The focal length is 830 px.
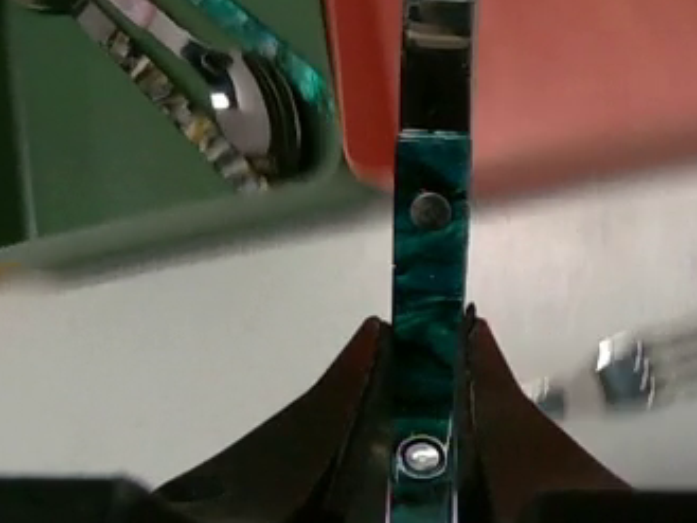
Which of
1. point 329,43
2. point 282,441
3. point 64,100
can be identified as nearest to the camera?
point 282,441

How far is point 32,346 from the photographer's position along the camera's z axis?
39.1cm

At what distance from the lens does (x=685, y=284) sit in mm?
302

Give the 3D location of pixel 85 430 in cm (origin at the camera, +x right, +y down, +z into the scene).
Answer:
(-11.2, 7.3, 37.9)

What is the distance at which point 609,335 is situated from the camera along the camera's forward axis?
12.18 inches

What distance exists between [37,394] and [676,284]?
0.279m

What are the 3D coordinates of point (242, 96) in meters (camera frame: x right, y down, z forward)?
(-0.042, -0.067, 0.344)

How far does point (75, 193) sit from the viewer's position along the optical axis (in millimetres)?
390

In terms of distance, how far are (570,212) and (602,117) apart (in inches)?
1.57

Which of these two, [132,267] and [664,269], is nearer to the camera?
[664,269]

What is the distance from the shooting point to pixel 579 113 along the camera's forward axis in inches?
12.59

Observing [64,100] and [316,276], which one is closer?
[316,276]

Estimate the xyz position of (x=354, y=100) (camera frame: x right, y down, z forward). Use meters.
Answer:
(0.003, -0.058, 0.303)

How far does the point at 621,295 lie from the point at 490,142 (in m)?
0.080

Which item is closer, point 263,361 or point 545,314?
point 545,314

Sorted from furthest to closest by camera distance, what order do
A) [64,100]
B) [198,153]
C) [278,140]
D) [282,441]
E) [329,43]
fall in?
[64,100]
[198,153]
[278,140]
[329,43]
[282,441]

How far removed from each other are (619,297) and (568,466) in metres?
0.242

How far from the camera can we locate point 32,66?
402mm

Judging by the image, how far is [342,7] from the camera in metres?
0.302

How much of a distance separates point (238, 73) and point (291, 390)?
13.2 centimetres

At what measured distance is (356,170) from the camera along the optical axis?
11.38 inches

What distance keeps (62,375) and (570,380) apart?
0.729 feet

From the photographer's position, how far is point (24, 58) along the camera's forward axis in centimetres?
40.3
